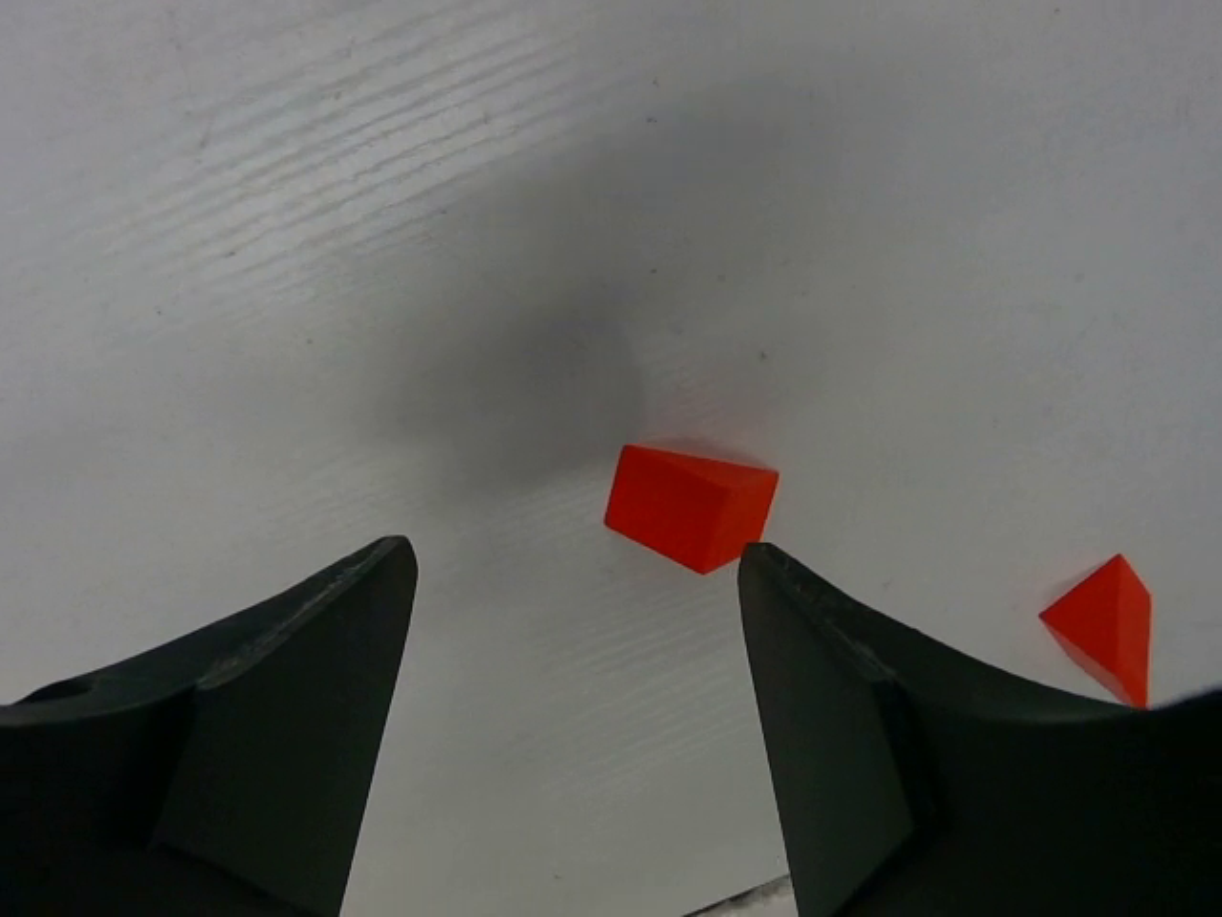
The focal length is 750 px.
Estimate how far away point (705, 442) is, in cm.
21.1
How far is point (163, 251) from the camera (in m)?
0.174
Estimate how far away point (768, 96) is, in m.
0.181
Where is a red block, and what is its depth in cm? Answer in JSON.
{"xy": [690, 507], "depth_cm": 20.0}
